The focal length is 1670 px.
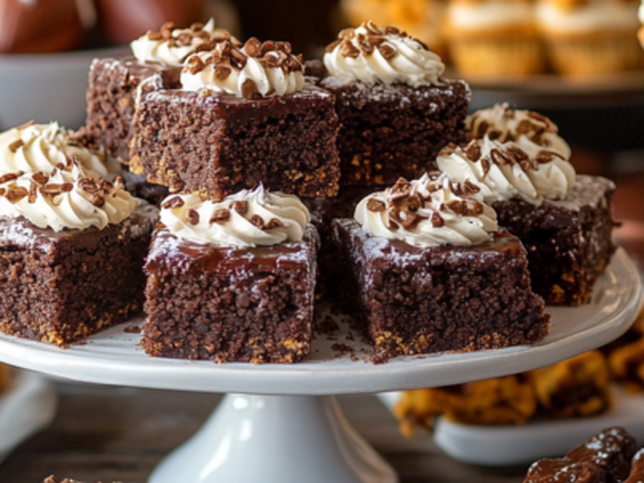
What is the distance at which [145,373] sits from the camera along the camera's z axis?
2.55 meters

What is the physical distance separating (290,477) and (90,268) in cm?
59

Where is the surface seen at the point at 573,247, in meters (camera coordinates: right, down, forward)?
(0.42, 0.01, 2.85)

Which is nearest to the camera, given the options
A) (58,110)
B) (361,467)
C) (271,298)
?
(271,298)

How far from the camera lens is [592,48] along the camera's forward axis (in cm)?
432

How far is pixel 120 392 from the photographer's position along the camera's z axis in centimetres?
373

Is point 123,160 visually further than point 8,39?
No

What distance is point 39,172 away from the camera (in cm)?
274

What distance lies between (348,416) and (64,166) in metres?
1.07

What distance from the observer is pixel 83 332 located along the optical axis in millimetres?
2711

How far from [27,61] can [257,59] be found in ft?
4.18

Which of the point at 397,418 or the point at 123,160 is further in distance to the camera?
the point at 397,418

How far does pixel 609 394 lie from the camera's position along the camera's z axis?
3397mm

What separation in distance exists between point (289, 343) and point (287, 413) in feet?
1.38

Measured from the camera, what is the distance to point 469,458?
10.9 feet

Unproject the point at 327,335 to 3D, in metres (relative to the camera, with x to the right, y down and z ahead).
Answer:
(0.01, 0.16, 2.78)

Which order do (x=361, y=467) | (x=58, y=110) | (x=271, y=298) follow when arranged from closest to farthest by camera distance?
(x=271, y=298) < (x=361, y=467) < (x=58, y=110)

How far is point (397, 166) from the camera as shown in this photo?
2924 millimetres

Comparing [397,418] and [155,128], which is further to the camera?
[397,418]

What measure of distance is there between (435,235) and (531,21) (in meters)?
1.85

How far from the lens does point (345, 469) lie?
3051 millimetres

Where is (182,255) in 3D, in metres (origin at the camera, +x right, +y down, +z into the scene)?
(-0.22, 0.02, 2.58)

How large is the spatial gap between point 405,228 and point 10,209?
25.4 inches
